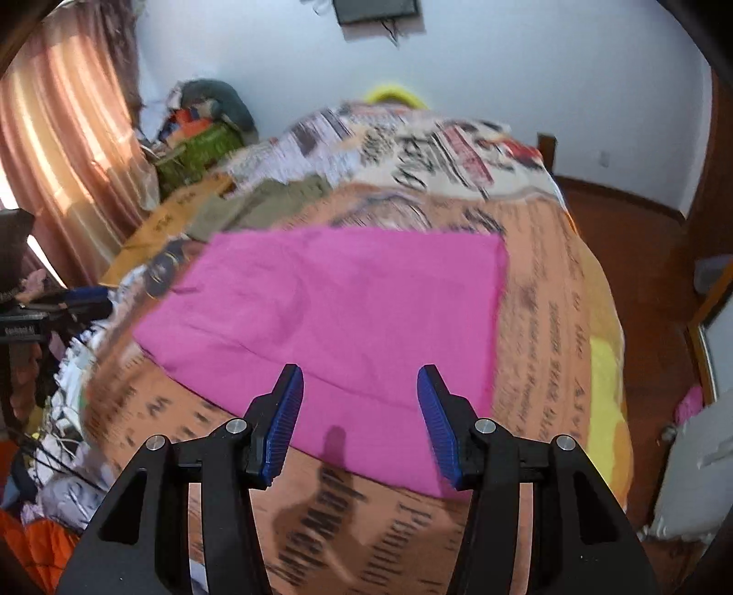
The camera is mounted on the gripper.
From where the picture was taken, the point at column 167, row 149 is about 121.2 cm away.
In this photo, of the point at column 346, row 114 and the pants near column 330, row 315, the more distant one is the point at column 346, row 114.
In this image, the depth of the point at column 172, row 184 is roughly 137.9 cm.
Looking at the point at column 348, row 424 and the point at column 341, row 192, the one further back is the point at column 341, row 192.
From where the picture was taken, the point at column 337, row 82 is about 117.1 cm away.
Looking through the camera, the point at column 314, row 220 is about 36.4 cm away.
